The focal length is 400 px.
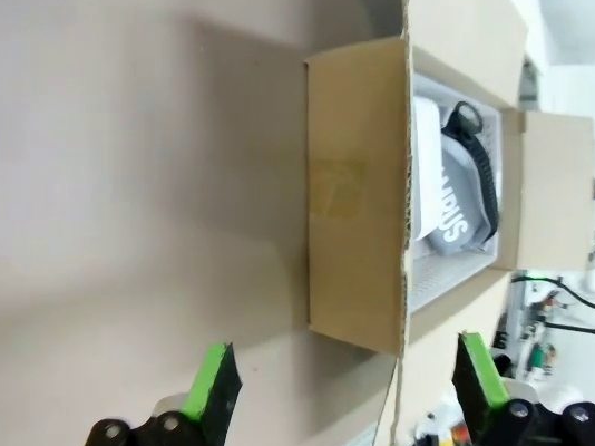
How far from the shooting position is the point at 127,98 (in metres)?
0.238

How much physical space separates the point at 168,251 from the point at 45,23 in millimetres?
173

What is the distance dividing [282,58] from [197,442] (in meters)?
0.310

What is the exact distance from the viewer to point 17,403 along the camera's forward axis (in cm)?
19.1

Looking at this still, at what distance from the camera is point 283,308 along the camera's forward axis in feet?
1.156

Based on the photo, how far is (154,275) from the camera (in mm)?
262

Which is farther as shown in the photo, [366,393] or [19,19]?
[366,393]

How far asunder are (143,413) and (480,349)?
0.790 ft

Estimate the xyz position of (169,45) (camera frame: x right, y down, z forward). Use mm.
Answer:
(-90, -124, 254)

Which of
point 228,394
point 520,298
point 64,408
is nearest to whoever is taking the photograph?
point 228,394

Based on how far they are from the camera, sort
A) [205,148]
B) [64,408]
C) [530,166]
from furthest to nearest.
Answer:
1. [530,166]
2. [205,148]
3. [64,408]

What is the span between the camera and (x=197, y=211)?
0.284m

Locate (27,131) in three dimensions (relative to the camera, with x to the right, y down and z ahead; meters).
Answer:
(-0.157, -0.053, 0.193)

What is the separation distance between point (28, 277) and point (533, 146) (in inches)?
24.95

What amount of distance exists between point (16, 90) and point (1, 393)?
0.589 feet

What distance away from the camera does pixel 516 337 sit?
5.559 ft

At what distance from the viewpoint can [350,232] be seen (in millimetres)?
330

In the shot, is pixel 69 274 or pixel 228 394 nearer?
pixel 228 394

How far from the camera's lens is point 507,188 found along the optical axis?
1.838 ft

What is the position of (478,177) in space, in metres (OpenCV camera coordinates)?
(0.234, -0.059, 0.486)

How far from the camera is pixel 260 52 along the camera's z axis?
12.24 inches

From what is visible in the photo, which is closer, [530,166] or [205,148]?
[205,148]

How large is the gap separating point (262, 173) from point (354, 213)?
8.2 centimetres
